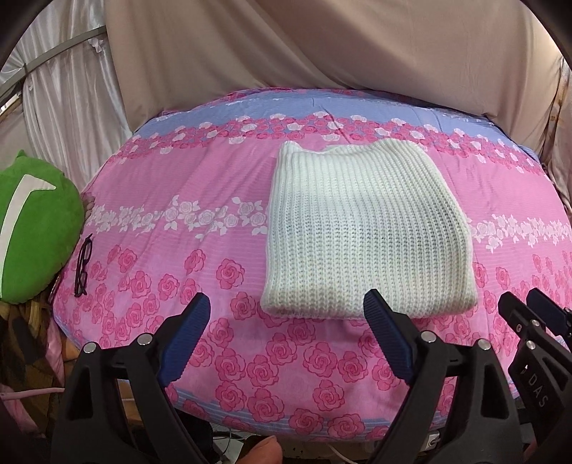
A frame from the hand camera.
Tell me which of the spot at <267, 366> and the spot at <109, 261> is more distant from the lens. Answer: the spot at <109, 261>
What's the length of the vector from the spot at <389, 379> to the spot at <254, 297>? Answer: 0.172 meters
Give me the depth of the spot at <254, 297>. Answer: 0.234 meters
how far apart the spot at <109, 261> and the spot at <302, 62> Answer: 0.702 meters
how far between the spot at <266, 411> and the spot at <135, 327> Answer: 0.190 meters
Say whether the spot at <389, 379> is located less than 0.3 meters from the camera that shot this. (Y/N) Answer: Y
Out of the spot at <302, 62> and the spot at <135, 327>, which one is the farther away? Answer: the spot at <302, 62>
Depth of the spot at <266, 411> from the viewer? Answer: 0.158 meters
